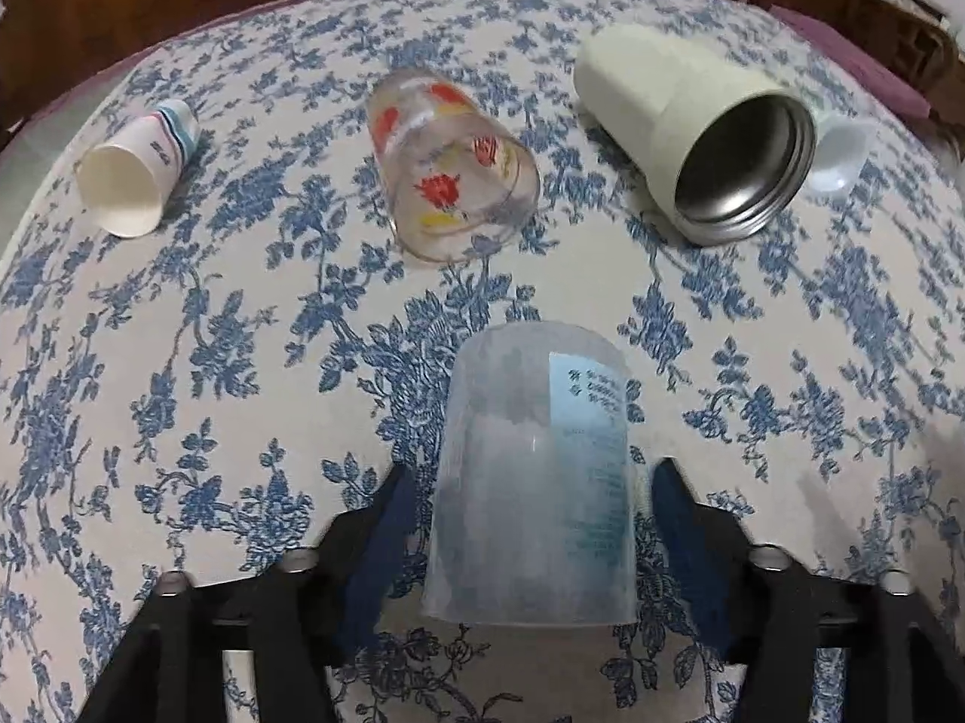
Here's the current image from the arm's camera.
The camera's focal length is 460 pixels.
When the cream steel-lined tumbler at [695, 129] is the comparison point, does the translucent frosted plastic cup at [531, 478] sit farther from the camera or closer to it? Closer
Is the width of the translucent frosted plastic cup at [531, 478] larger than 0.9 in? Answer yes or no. Yes
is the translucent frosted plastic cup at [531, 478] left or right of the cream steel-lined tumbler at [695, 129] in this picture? Left
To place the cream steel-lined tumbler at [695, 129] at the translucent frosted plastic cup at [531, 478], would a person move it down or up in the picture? Down
